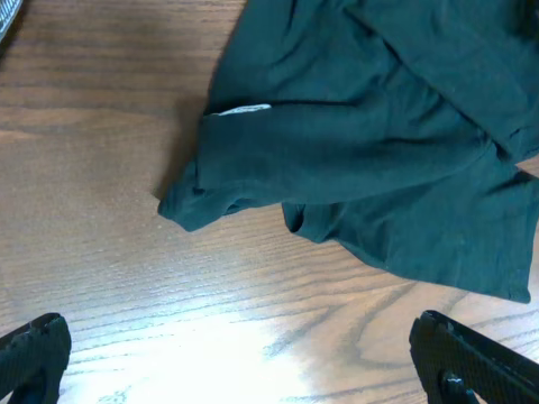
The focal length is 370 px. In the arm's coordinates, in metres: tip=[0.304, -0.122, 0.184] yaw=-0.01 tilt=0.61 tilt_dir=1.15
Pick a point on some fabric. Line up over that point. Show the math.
Fabric: pixel (410, 94)
Where the gripper would land: (173, 270)
Offset right in the image ≈ 0.217 m
Offset up in the image ≈ 0.162 m
Image right, in the arm's axes = (cos(yaw), sin(yaw)) = (cos(-0.01), sin(-0.01)) = (1.000, -0.010)
Image up, in the arm's axes = (-sin(yaw), cos(yaw)) = (0.010, 1.000)
Move = offset right · image right + offset up · image up = 0.217 · (1.000, -0.010) + 0.162 · (0.010, 1.000) = (0.219, 0.160) m
New position = tip + move = (0.304, -0.122) + (0.219, 0.160) = (0.523, 0.038) m
Distance to move = √(0.219² + 0.160²) = 0.271 m
Lined up before moving (within 0.02 m)? 0.271 ≥ 0.02, so no
